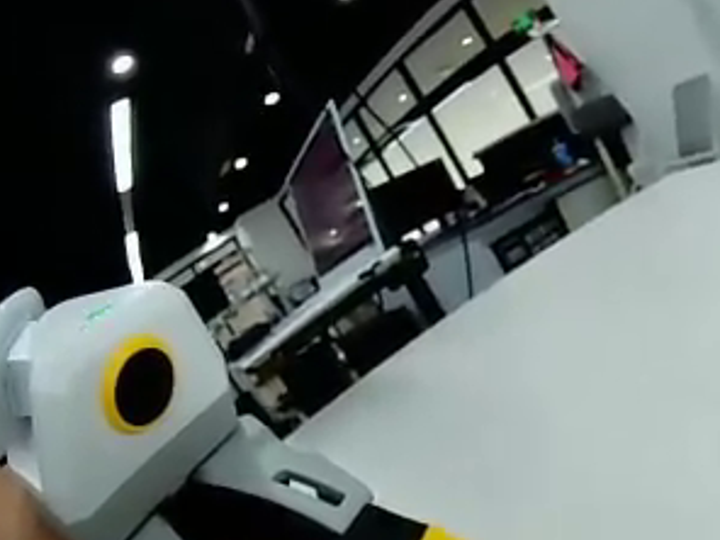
Tell me the distance from the viewpoint to pixel (x=261, y=96). Report lengths in meters.
Maybe 3.95 m.

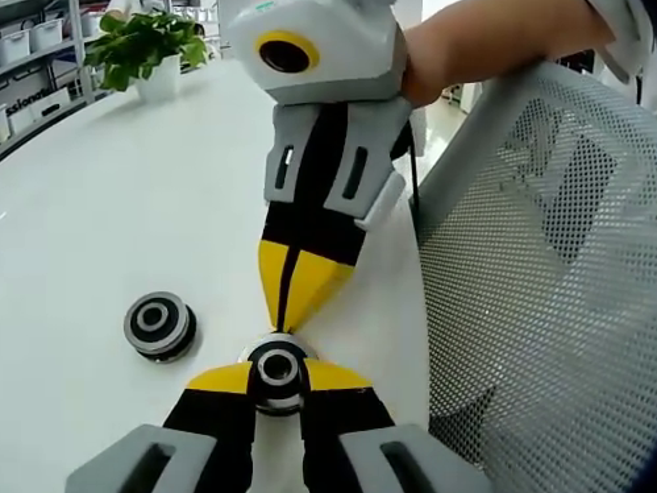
Tell me the distance from the viewpoint to pixel (x=258, y=3). Report lengths in meters.
Maybe 0.08 m.

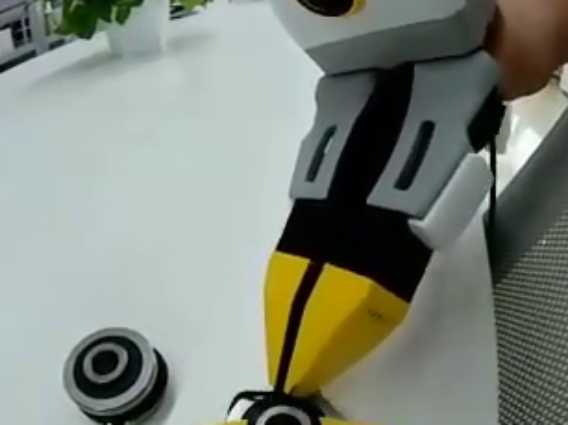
Tell me the distance from the viewpoint to pixel (x=102, y=37). Report lengths in meters.
Maybe 1.08 m.

